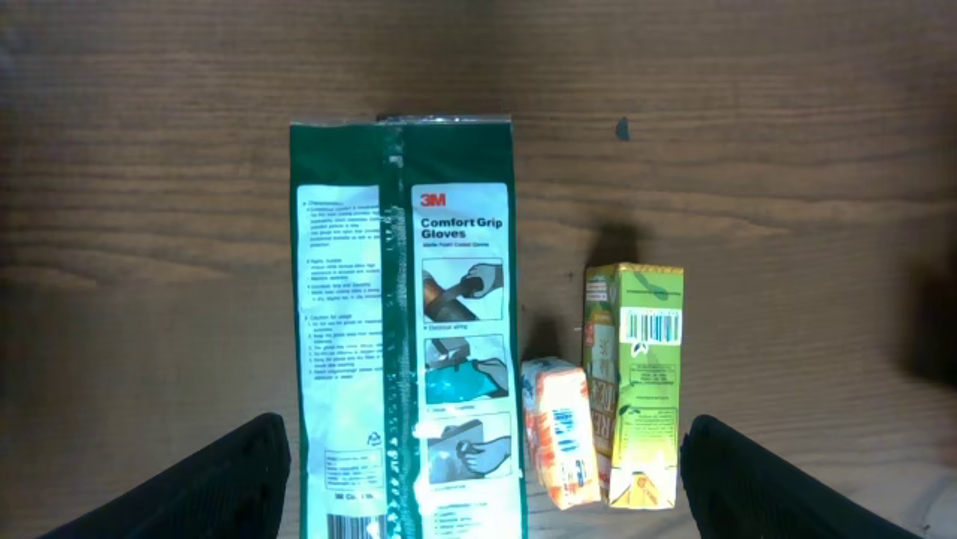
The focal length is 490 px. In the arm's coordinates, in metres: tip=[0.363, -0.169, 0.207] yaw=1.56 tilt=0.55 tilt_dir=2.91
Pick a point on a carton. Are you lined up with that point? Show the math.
Carton: pixel (633, 291)
Going straight down, the gripper lands at: (435, 354)
Gap right in the image ≈ 0.106 m
Gap up in the image ≈ 0.037 m
Image right, in the arm's axes = (cos(yaw), sin(yaw)) = (cos(1.56), sin(1.56)) = (0.011, 1.000)
Image up, in the arm's axes = (-sin(yaw), cos(yaw)) = (-1.000, 0.011)
Move = gap right × image right + gap up × image up = 0.106 × (0.011, 1.000) + 0.037 × (-1.000, 0.011) = (-0.036, 0.106) m
Goal = tip + move = (0.363, -0.169) + (-0.036, 0.106) = (0.327, -0.063) m
Length of the move = √((-0.036)² + 0.106²) = 0.112 m
Lined up (within 0.02 m)? 0.112 ≥ 0.02, so no
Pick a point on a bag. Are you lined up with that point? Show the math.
Bag: pixel (404, 181)
Going straight down, the gripper lands at: (435, 354)
Gap right in the image ≈ -0.020 m
Gap up in the image ≈ 0.105 m
Image right, in the arm's axes = (cos(yaw), sin(yaw)) = (cos(1.56), sin(1.56)) = (0.011, 1.000)
Image up, in the arm's axes = (-sin(yaw), cos(yaw)) = (-1.000, 0.011)
Move = gap right × image right + gap up × image up = -0.020 × (0.011, 1.000) + 0.105 × (-1.000, 0.011) = (-0.105, -0.019) m
Goal = tip + move = (0.363, -0.169) + (-0.105, -0.019) = (0.258, -0.188) m
Length of the move = √((-0.105)² + (-0.019)²) = 0.107 m
Lined up (within 0.02 m)? 0.107 ≥ 0.02, so no
